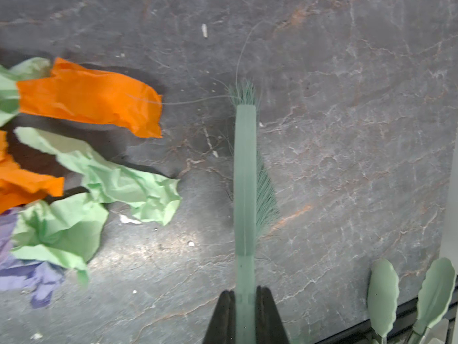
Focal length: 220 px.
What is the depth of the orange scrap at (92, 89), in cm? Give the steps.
Actual size ≈ 3.3 cm
Edge pixels: (86, 122), (97, 70)
Size in the image = √((97 − 86)² + (122 − 70)²) = 53 px
Depth = focal length × actual size ÷ size in the image = 220 × 3.3 ÷ 53 = 13.7 cm
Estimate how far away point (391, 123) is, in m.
0.256
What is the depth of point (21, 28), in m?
0.136
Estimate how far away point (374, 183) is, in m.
0.263
